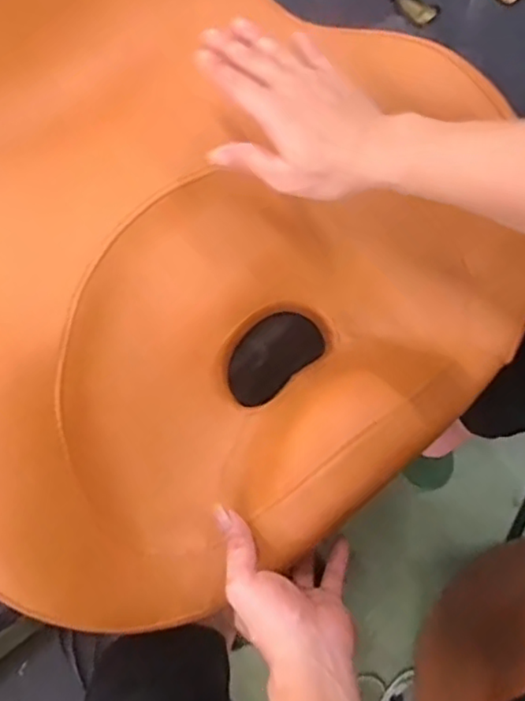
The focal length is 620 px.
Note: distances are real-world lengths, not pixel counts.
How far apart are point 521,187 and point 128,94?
34.3 centimetres

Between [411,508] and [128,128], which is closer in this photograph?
[128,128]

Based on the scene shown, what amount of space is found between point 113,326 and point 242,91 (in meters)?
0.225

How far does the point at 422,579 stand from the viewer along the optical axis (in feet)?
2.985

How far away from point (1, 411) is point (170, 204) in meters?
0.218

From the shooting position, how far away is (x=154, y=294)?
0.551 metres

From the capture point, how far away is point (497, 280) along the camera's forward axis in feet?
1.876

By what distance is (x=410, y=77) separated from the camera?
49.3 centimetres

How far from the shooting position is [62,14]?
496 mm

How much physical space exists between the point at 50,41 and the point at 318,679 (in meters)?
0.530

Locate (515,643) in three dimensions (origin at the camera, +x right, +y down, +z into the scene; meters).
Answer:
(0.210, 0.236, 0.566)

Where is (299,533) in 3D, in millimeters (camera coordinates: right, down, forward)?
(29, 142, 530)

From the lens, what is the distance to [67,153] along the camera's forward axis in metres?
0.527

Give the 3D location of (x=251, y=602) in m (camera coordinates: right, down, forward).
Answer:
(-0.009, 0.180, 0.492)

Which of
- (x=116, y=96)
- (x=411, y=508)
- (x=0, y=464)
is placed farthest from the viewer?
(x=411, y=508)

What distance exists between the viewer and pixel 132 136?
539 millimetres

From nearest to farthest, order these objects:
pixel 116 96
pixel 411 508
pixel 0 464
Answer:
pixel 0 464, pixel 116 96, pixel 411 508

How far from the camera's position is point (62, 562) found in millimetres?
498

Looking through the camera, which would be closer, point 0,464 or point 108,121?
point 0,464

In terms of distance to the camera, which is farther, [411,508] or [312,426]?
[411,508]

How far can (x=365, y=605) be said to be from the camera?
0.892 metres

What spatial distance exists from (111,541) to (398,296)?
319 mm

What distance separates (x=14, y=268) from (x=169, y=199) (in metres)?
0.144
